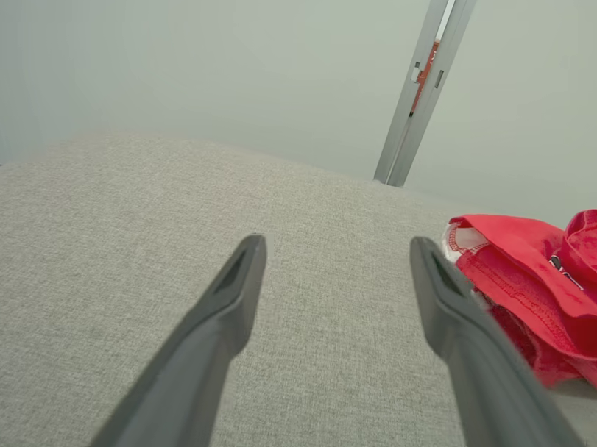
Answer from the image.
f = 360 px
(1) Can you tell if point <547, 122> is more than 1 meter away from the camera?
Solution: Nope
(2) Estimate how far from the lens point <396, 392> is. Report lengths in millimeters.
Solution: 212 millimeters
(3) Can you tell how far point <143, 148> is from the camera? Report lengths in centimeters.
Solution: 43.7 centimeters
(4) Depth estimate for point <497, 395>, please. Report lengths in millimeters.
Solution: 59 millimeters
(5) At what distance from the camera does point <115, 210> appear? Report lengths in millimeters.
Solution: 314 millimeters
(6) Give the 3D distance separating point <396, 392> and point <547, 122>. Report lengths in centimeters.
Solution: 75.4 centimeters
